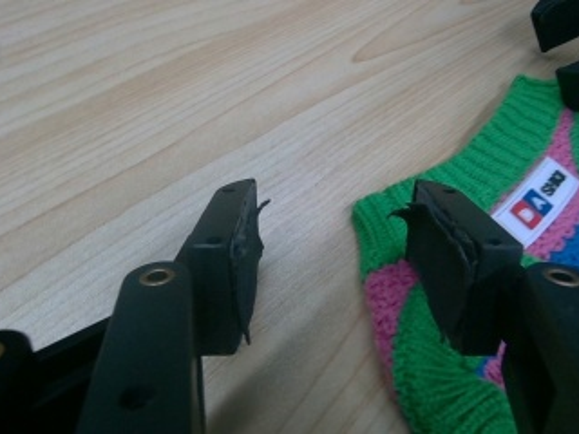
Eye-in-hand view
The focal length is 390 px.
For this image, determine the depth of the point at (x=239, y=114). Answer in m. Return JSON.

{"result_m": 0.14}

What's the range from the camera to the point at (x=299, y=306)? Answer in m. Return JSON.

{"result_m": 0.11}

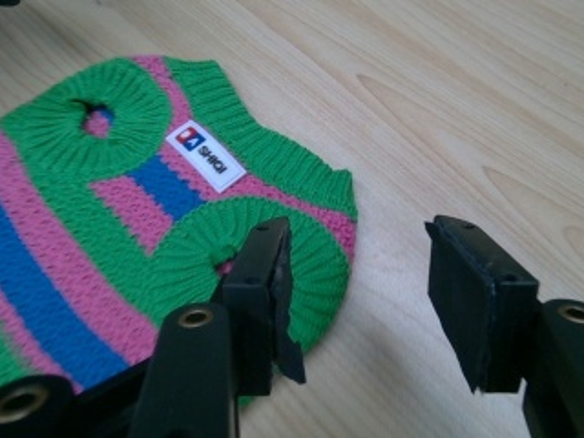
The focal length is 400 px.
For this image, determine the depth of the point at (x=95, y=281). Answer in m. Return JSON.

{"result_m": 0.14}

What's the range from the camera to the point at (x=99, y=223)? Answer in m. Return JSON.

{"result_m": 0.16}

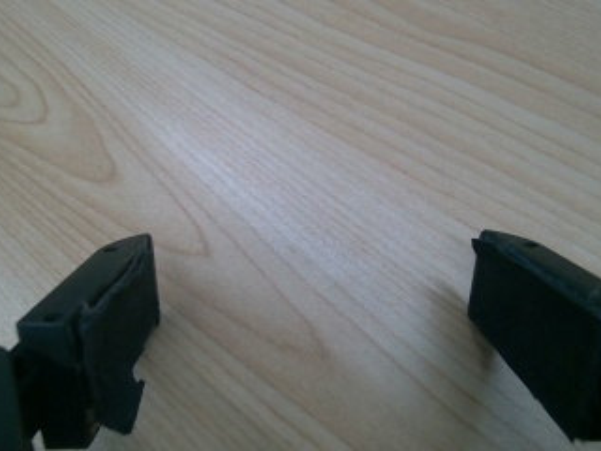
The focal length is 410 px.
For this image, determine the depth of the point at (x=307, y=185). Answer in m. Return JSON.

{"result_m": 0.13}

What's the range from the camera to the point at (x=504, y=183)? Answer in m. Return JSON.

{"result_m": 0.13}

